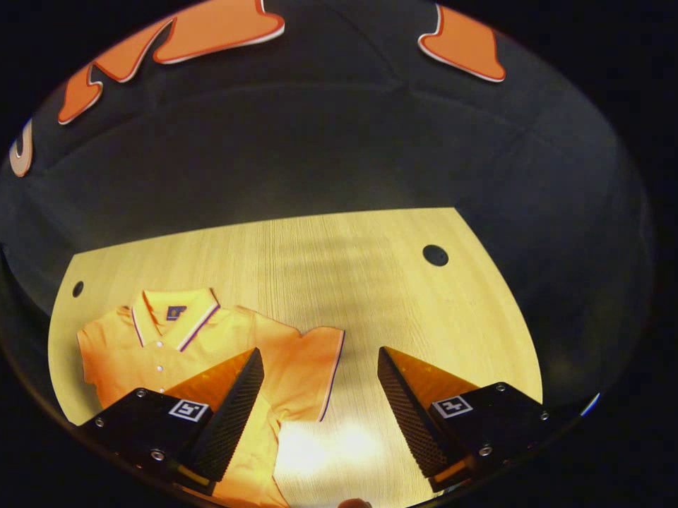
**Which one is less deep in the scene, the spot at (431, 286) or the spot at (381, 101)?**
the spot at (381, 101)

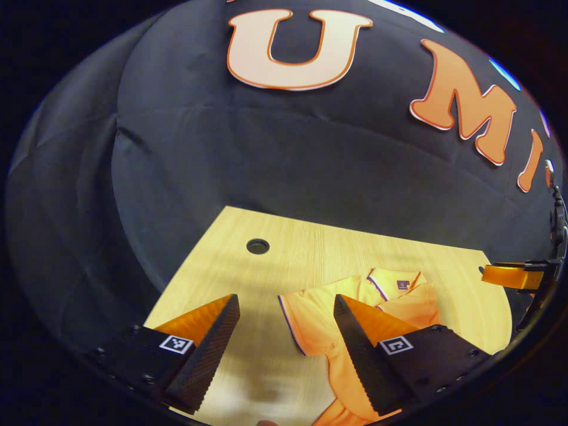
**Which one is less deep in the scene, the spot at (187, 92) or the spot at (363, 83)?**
the spot at (363, 83)

